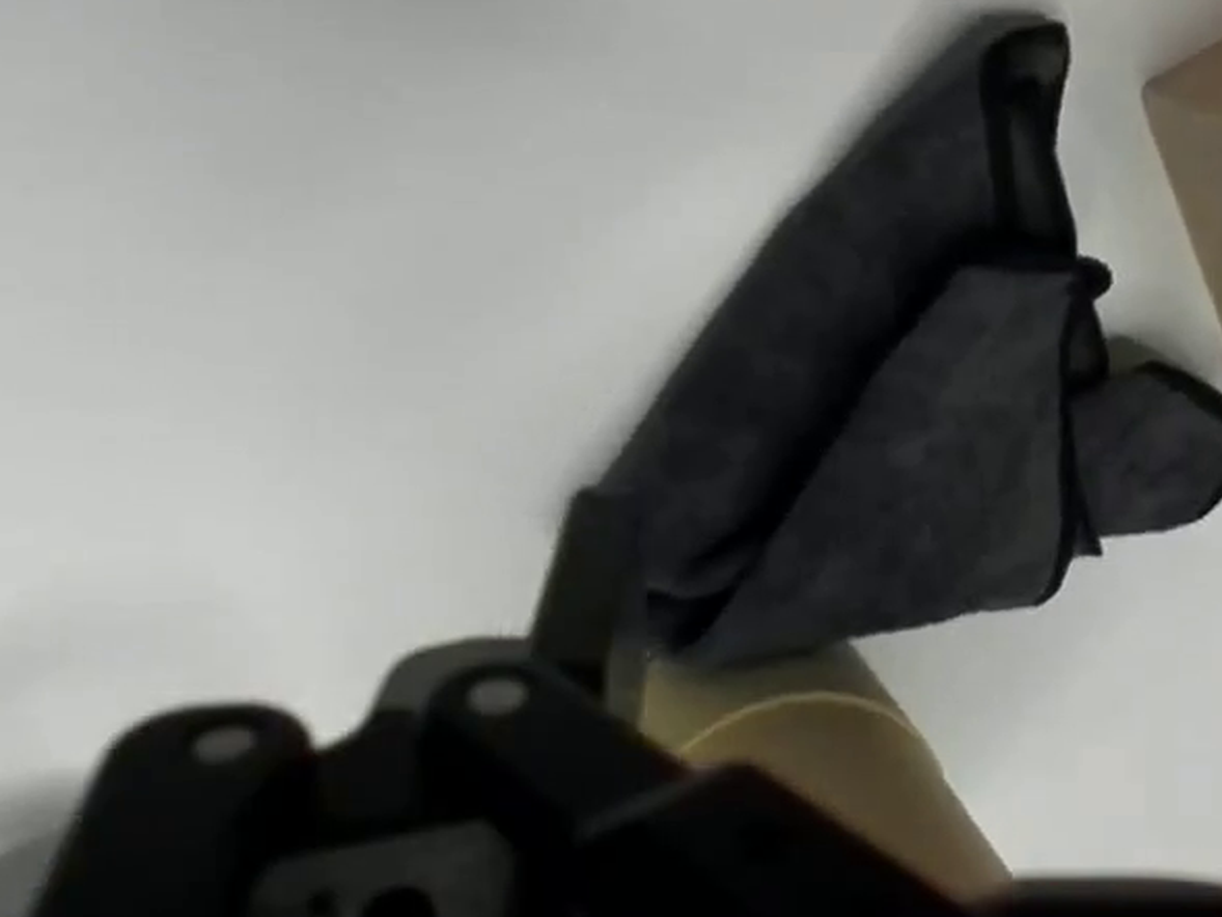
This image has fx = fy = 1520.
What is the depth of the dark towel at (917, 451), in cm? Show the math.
True size ~ 12.4 cm
Opposite edges: (793, 208), (997, 609)
Size in pixels = sqrt((997 - 793)**2 + (609 - 208)**2) = 450 px
Depth = focal length * true size / size in pixels = 1520 * 12.4 / 450 = 41.9 cm
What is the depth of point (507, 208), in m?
0.387
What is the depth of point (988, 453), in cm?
40.2
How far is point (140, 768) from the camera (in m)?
0.105
